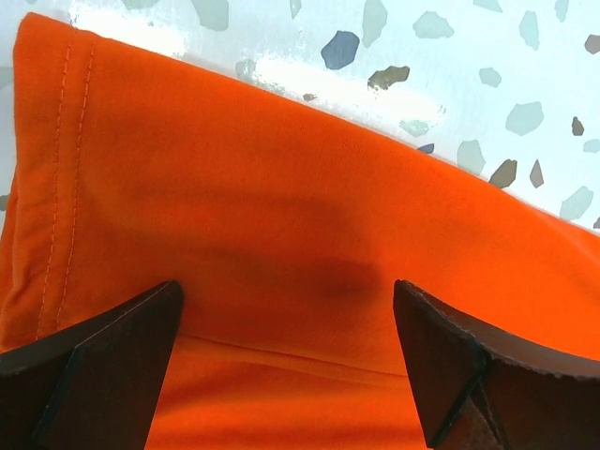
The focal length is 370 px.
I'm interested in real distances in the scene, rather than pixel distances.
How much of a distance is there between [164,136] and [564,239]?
191 mm

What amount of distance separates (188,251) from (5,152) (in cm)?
7.0

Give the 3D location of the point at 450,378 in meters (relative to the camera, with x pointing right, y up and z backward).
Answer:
(0.037, -0.038, -0.092)

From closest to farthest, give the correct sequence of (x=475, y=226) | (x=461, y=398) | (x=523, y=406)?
(x=523, y=406), (x=461, y=398), (x=475, y=226)

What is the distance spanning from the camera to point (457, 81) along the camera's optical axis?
0.152 meters

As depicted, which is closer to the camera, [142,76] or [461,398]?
[461,398]

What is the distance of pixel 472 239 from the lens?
0.172 metres

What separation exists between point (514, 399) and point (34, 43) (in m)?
0.161

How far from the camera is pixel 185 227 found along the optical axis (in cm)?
13.9

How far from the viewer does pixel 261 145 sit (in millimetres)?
137

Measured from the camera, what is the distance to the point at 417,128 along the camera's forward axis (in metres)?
0.154

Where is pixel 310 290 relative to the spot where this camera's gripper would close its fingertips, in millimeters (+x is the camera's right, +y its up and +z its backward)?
(10, -3, -13)

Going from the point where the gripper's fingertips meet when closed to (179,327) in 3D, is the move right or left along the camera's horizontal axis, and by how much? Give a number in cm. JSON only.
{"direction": "left", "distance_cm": 4.5}

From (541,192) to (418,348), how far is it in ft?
0.378

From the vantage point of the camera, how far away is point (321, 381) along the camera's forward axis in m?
0.175

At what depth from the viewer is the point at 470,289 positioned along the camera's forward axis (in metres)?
0.180

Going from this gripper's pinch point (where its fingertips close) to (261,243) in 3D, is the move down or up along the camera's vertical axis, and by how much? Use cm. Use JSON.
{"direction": "up", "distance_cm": 1.8}

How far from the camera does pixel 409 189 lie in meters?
0.157

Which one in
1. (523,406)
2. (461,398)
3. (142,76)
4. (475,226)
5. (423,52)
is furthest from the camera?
(475,226)

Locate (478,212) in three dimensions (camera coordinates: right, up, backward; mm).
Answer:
(79, 7, -167)

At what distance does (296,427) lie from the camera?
7.07 inches

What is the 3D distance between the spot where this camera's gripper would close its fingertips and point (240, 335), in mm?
33

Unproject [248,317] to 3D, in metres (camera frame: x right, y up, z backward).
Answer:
(-0.025, -0.039, -0.159)

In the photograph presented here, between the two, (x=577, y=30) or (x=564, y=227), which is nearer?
(x=577, y=30)

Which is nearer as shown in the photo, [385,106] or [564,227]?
[385,106]

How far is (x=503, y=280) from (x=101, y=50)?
0.198m

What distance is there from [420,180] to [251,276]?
0.271 feet
